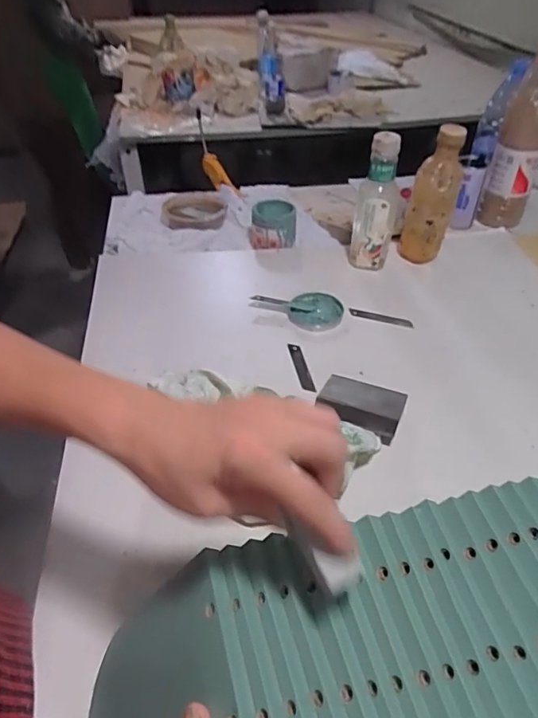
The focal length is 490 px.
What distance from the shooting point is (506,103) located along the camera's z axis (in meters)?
0.985

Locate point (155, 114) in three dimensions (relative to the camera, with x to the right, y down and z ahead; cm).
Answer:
(-33.2, -70.0, 153.3)

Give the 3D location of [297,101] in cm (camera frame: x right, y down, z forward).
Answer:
(8.1, -72.6, 150.8)

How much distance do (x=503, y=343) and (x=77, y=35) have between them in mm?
1871

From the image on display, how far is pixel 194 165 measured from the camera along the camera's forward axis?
1461mm

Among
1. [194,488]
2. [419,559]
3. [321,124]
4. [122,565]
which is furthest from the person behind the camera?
[321,124]

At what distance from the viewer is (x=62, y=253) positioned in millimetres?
2488

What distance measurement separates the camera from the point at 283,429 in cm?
27.2

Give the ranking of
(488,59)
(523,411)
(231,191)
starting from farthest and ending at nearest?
(488,59)
(231,191)
(523,411)

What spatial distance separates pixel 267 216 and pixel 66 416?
0.705 metres

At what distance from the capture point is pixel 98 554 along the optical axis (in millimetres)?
467

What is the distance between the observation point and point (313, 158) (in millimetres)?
1520

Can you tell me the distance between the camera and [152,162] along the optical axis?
1532 mm

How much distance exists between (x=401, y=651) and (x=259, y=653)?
0.085 meters

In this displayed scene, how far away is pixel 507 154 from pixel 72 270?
206.7cm

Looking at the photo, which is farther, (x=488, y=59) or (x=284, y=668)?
(x=488, y=59)

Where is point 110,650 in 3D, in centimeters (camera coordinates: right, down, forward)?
(-12.1, 22.2, 35.3)

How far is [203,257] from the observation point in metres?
0.908

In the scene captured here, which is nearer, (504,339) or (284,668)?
(284,668)

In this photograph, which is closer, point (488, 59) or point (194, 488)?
point (194, 488)

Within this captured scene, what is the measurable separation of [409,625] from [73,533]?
0.341 m

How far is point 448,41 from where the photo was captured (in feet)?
7.454

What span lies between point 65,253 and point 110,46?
0.912 meters
